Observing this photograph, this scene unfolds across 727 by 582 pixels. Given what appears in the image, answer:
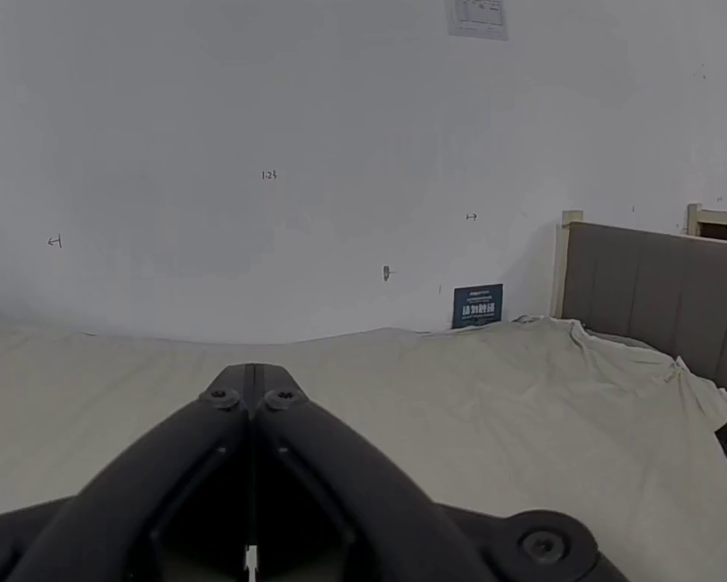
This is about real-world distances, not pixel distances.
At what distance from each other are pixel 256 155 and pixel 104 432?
80.4cm

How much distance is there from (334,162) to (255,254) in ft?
1.12

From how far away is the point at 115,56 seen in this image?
921 mm

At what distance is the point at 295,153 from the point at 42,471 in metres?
0.97

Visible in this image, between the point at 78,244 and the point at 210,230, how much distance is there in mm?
403

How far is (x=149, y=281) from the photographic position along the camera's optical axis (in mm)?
1110

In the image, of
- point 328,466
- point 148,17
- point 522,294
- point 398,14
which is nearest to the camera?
point 328,466

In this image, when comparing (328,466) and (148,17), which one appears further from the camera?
(148,17)

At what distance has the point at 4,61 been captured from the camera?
823mm

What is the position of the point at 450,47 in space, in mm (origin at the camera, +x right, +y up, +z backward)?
(303, 713, -1153)

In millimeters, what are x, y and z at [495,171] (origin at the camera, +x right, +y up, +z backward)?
(423, 350, -1279)

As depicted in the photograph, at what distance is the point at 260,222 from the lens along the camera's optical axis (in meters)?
1.15

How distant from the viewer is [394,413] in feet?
2.71

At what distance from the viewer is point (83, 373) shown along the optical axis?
2.678ft

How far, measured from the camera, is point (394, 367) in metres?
1.04

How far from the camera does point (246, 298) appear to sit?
1187mm

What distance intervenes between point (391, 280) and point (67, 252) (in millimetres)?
967

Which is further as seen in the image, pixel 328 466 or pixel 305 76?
pixel 305 76

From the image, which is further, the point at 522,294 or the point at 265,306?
the point at 522,294

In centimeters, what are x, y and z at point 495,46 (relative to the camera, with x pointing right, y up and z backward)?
(46.3, 73.6, -118.5)

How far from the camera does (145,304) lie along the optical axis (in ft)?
3.68

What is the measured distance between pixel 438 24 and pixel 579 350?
1006mm

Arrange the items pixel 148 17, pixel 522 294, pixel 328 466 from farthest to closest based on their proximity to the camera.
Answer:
pixel 522 294
pixel 148 17
pixel 328 466
